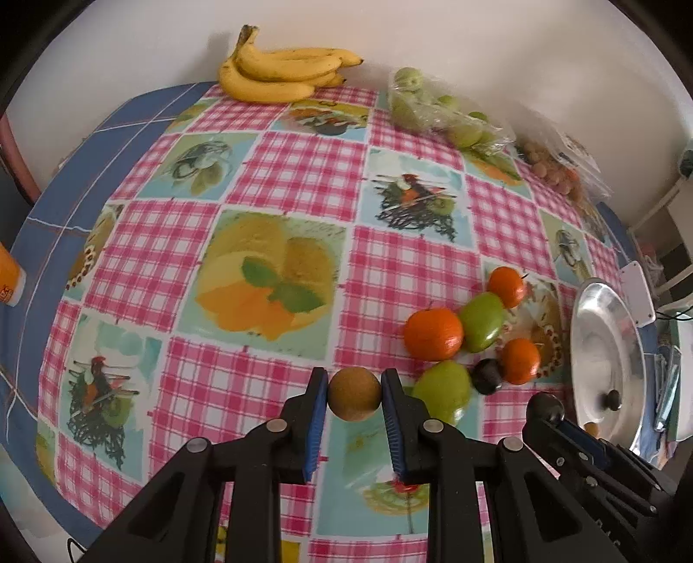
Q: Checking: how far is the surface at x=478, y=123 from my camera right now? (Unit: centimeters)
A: 25.6 cm
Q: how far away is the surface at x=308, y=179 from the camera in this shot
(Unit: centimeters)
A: 23.4 cm
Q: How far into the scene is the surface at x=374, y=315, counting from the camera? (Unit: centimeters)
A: 19.4 cm
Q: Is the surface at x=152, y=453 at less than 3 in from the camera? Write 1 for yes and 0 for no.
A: 0
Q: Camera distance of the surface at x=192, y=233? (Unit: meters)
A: 0.195 m
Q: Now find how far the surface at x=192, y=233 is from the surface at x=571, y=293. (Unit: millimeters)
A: 411 mm
